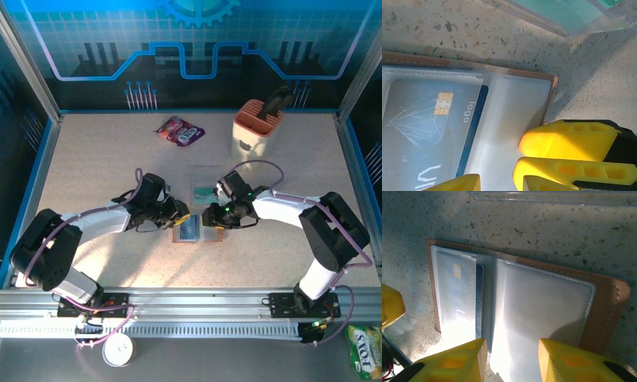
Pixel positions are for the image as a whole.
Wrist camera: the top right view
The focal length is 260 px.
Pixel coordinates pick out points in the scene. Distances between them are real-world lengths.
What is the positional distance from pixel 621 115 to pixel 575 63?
9.32 inches

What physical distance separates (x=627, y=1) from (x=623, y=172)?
0.658 ft

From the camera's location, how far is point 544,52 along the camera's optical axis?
0.188m

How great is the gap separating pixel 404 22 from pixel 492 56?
57 millimetres

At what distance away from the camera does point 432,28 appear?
11.2 cm

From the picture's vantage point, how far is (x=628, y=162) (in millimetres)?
178

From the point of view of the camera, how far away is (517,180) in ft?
0.486

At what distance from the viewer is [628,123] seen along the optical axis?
494 mm

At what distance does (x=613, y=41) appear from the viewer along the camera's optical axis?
27.9 cm

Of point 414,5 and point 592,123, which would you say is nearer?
point 414,5

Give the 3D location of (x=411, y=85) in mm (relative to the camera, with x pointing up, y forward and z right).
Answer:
(4, 101, -39)

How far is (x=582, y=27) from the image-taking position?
18.9 centimetres

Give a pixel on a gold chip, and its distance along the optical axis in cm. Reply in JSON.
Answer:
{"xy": [444, 103], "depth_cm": 11.6}

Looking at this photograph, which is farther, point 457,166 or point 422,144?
point 457,166

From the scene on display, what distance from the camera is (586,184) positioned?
0.123 m

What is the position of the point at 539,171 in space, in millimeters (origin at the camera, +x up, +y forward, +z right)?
(-39, 136, 15)

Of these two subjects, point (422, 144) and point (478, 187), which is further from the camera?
point (422, 144)

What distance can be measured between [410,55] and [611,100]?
1.006 feet
